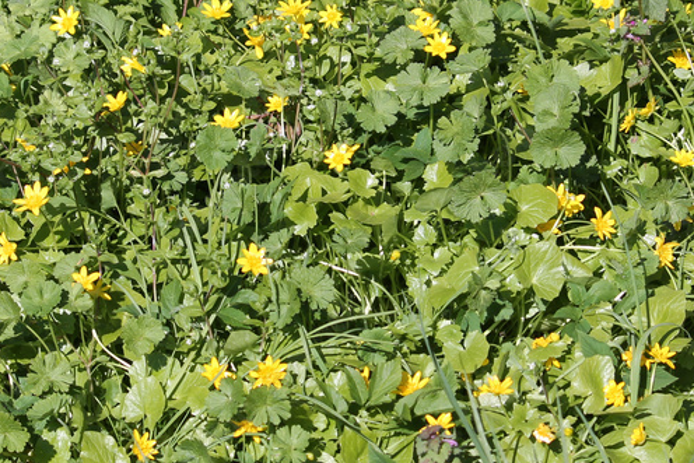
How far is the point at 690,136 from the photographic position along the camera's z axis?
107 inches

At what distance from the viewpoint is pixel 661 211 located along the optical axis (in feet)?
8.25

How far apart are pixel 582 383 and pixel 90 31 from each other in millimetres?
1645

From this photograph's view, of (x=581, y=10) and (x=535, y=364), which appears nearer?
(x=535, y=364)

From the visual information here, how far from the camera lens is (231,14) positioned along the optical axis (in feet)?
9.66

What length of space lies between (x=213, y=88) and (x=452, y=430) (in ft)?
3.72

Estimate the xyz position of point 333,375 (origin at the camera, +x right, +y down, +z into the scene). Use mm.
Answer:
(-31, 337, 2403)

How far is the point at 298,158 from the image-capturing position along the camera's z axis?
2.70 metres

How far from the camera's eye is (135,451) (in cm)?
230

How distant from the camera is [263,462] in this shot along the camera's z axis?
228cm

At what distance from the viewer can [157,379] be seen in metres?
2.39

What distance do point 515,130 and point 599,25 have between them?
16.2 inches

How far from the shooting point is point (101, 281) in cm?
250

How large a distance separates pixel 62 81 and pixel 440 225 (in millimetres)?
1081

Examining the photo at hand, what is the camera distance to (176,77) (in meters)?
2.74

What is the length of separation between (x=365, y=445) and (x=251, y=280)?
510 mm

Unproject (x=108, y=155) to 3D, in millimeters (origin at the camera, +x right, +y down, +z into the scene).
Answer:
(-621, -197, 2651)

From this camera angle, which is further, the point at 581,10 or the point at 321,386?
the point at 581,10

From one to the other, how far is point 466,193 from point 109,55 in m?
1.06

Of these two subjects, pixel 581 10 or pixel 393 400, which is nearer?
pixel 393 400

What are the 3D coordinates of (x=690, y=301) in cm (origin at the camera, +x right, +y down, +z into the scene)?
(82, 17, 243)
